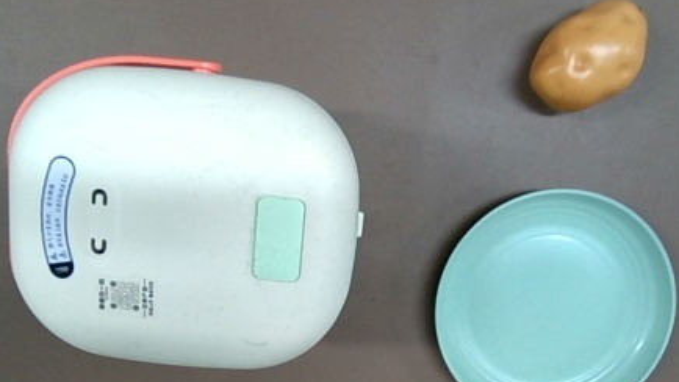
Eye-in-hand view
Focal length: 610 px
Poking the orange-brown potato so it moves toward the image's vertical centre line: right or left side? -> Right.
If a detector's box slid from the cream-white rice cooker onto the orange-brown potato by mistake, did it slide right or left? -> Right.
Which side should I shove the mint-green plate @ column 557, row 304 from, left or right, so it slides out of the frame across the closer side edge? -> Left.
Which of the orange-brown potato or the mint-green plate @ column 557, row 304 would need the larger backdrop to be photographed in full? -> The mint-green plate.
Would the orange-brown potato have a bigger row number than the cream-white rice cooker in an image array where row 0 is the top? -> No.
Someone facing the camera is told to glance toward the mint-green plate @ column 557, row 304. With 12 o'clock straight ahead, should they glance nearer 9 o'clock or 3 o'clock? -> 9 o'clock.
